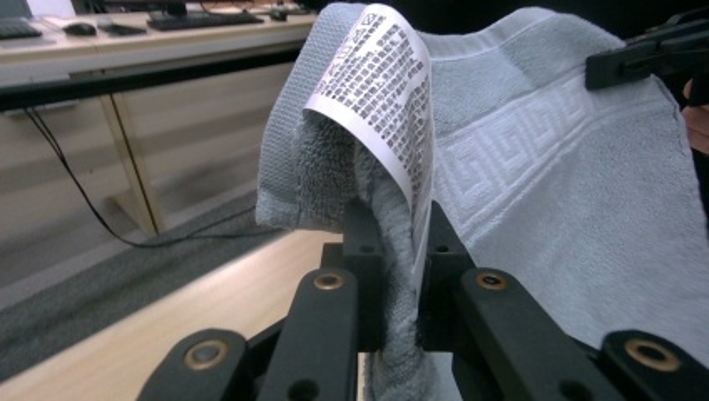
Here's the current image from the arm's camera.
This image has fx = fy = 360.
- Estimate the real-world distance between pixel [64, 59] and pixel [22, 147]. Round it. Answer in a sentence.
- The straight-line distance between pixel [64, 59] and pixel [22, 147] is 0.29 m.
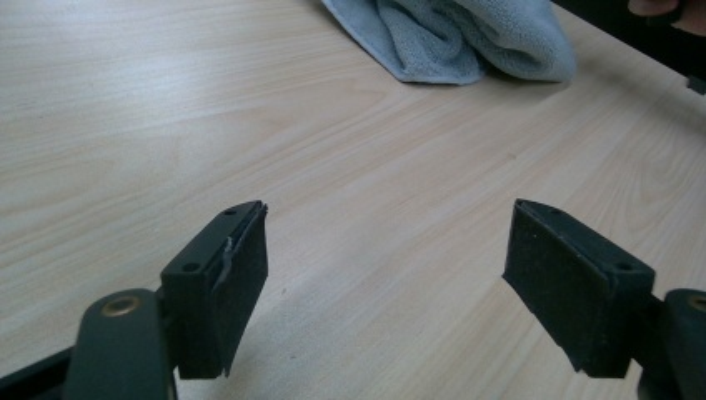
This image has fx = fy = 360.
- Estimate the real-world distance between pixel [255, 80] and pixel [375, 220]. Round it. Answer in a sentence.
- The straight-line distance between pixel [255, 80] and pixel [375, 220] is 0.12 m.
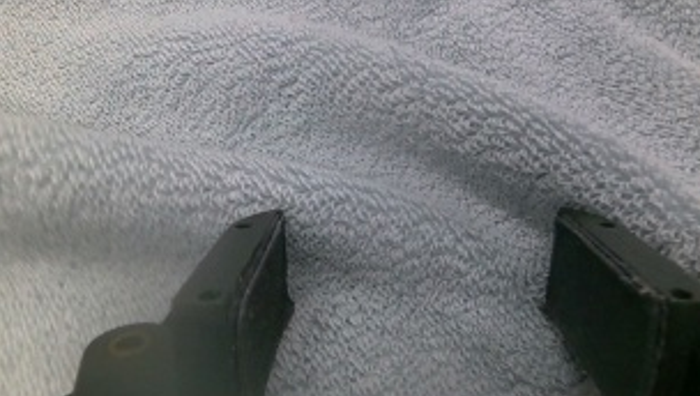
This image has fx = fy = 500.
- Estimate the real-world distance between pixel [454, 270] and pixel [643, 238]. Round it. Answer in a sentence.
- The straight-line distance between pixel [454, 270] and pixel [643, 238] is 0.04 m.
